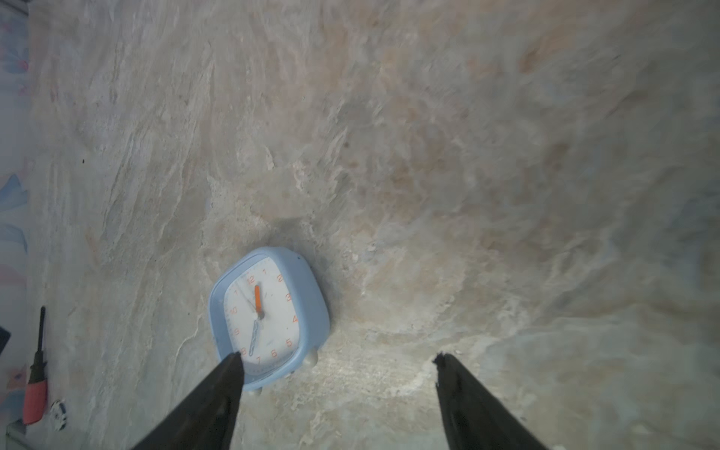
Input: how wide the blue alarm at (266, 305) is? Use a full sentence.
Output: The real-world width of the blue alarm at (266, 305) is close to 98 mm.
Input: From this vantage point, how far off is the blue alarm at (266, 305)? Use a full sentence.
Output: Relative to the camera, the blue alarm at (266, 305) sits at a depth of 206 mm.
